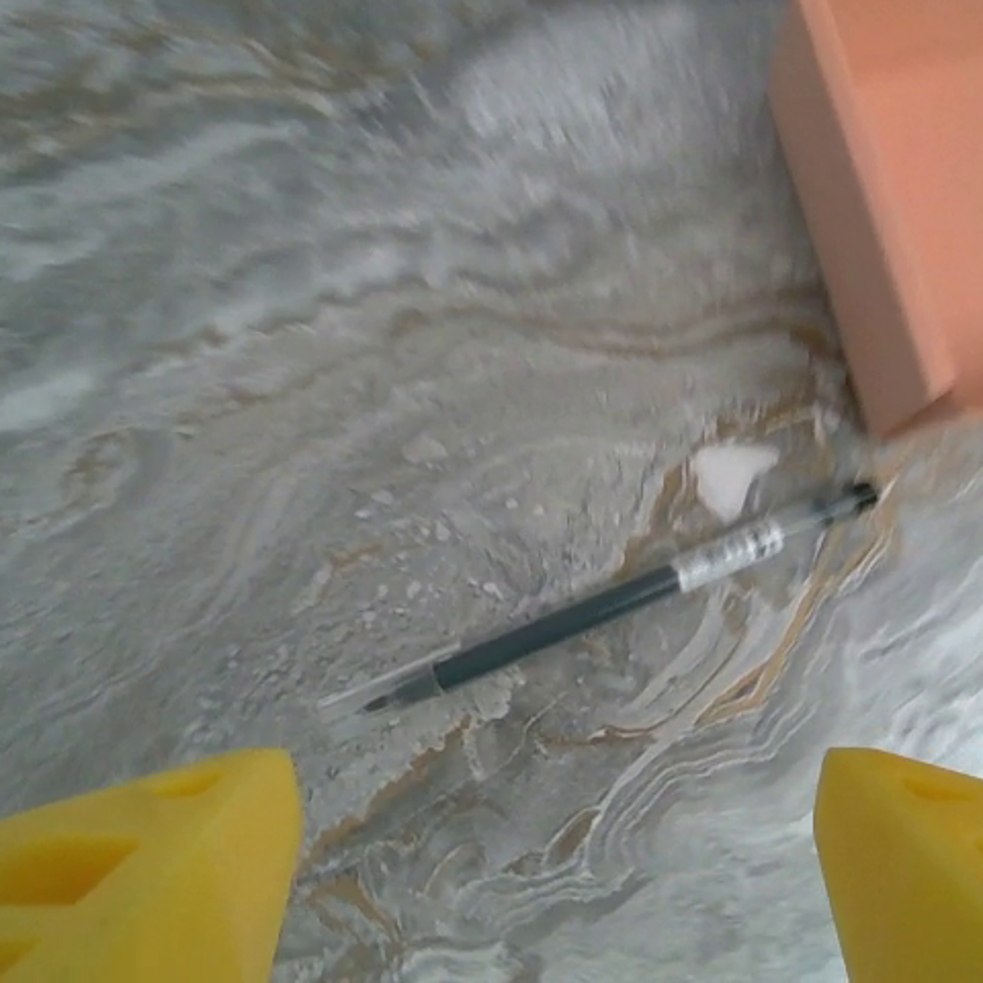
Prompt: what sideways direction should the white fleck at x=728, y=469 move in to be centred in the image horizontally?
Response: left

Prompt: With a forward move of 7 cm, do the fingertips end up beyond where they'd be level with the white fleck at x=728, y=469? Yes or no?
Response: no

